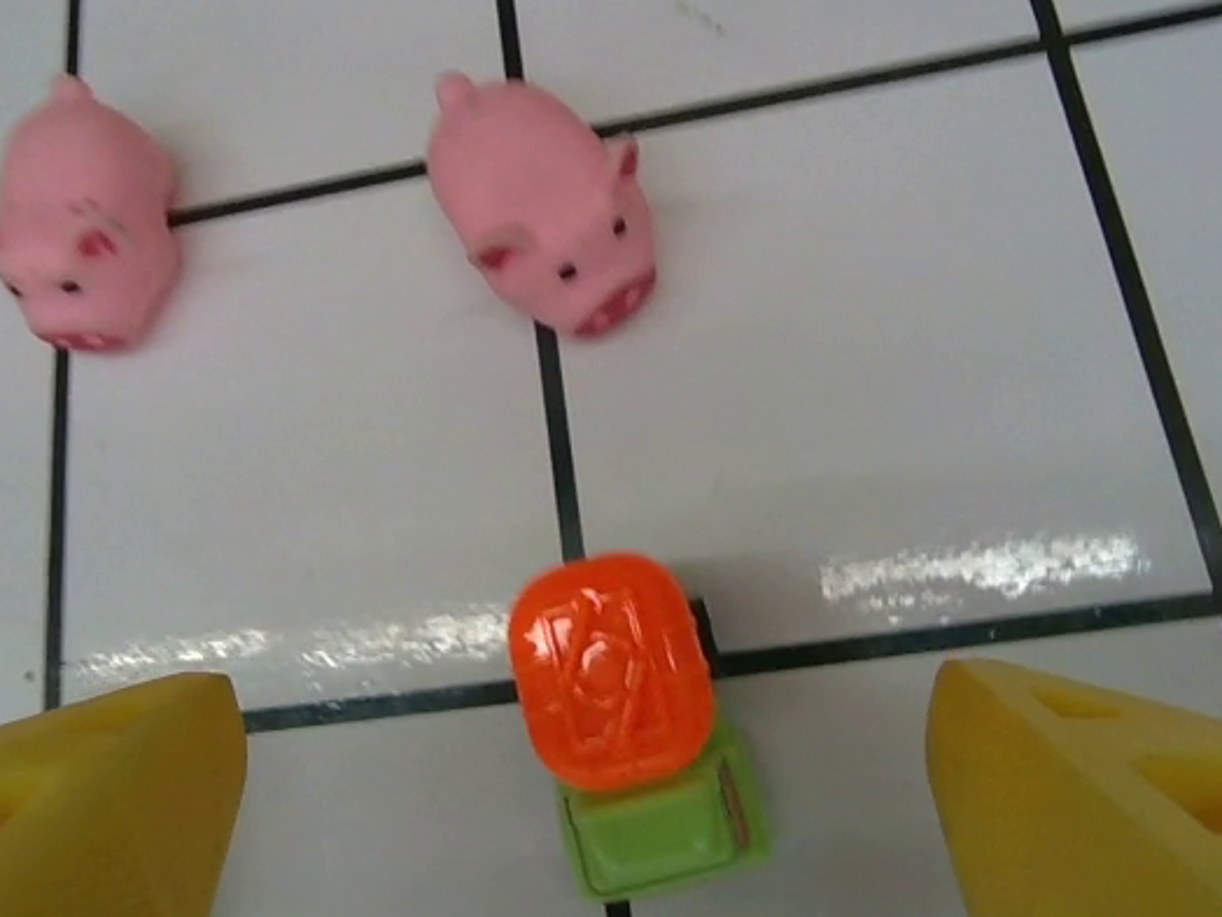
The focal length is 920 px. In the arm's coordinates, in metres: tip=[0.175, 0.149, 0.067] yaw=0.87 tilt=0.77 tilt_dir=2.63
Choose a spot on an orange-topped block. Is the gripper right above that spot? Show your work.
Orange-topped block: at (614, 673)
Where the gripper would land: (620, 706)
Error right in the image ≈ -0.001 m
Error up in the image ≈ 0.004 m
Image right, in the arm's axes = (cos(yaw), sin(yaw)) = (cos(0.87), sin(0.87)) = (0.645, 0.764)
Image up, in the arm's axes = (-sin(yaw), cos(yaw)) = (-0.764, 0.645)
Move = error right × image right + error up × image up = -0.001 × (0.645, 0.764) + 0.004 × (-0.764, 0.645) = (-0.004, 0.002) m
Target = tip + move = (0.175, 0.149) + (-0.004, 0.002) = (0.171, 0.151) m
Length of the move = √((-0.004)² + 0.002²) = 0.004 m
Lined up (within 0.02 m)? 0.004 < 0.02, so yes
